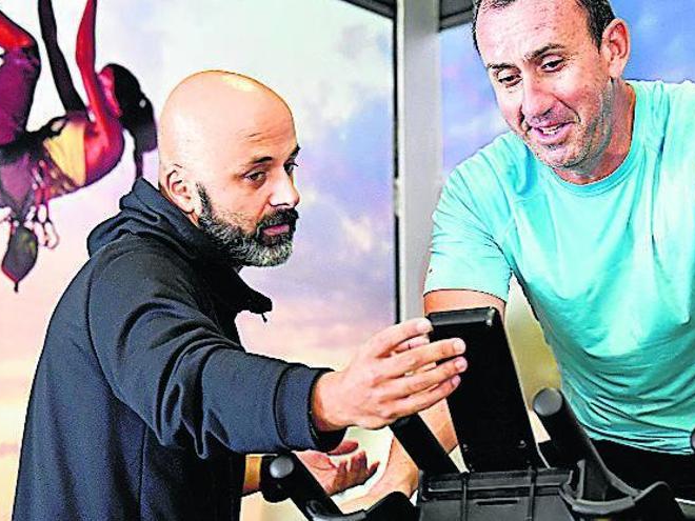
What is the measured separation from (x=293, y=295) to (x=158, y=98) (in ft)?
2.16

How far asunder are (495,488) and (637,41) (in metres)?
2.07

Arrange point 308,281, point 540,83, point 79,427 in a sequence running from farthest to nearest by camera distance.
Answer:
point 308,281 → point 540,83 → point 79,427

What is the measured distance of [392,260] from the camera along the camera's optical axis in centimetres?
359

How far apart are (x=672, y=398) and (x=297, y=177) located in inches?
51.8

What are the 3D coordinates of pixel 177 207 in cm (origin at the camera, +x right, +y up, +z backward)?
(-26, 8, -185)

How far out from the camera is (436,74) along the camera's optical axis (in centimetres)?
370

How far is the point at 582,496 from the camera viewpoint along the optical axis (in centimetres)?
130

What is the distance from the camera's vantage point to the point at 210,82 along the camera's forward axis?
201cm

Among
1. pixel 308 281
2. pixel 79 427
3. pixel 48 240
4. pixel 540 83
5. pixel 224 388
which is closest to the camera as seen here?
pixel 224 388

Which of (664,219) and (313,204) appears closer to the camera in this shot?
(664,219)

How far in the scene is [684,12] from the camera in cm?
311

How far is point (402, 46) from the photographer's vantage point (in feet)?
11.9

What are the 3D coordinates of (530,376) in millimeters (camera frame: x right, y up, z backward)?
(519, -329, -3393)

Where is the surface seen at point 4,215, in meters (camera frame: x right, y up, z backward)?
(-0.74, 0.10, -2.56)

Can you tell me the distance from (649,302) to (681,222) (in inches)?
6.4

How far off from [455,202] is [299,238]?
3.07 ft

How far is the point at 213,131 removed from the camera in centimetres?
194

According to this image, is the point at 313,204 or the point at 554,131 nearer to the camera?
the point at 554,131

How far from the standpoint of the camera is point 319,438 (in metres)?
1.30

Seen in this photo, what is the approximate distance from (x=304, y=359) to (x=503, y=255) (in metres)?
1.03

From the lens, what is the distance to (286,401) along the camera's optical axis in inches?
51.2

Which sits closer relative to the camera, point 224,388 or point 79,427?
point 224,388
